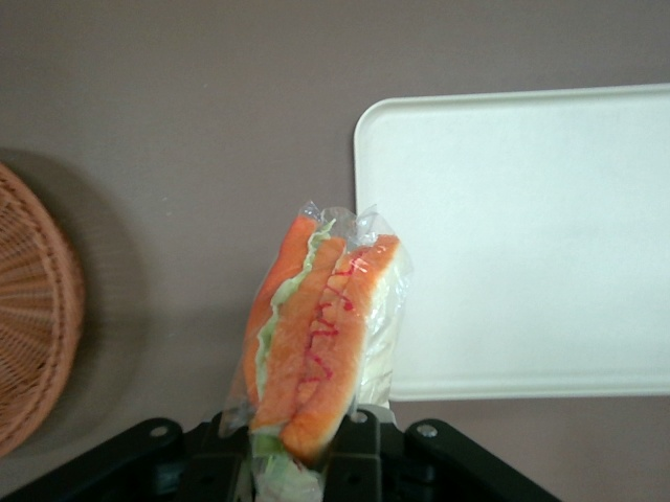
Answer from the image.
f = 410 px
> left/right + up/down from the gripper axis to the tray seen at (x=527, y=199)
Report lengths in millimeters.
right: 180 millimeters / up: 70 millimeters
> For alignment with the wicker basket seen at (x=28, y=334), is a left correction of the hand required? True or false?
true
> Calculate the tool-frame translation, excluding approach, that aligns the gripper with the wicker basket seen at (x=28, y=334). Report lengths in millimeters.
left: 271 millimeters / down: 53 millimeters
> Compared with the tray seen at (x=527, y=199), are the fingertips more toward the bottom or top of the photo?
bottom
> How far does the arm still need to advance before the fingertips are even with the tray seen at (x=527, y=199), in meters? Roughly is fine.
0.21 meters
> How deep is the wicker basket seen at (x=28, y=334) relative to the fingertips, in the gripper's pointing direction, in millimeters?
203 millimeters
